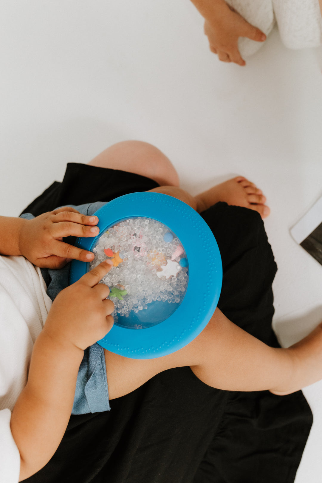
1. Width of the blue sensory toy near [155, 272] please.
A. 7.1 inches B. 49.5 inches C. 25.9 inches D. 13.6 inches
A
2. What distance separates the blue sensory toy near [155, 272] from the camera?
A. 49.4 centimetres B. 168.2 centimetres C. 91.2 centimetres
A
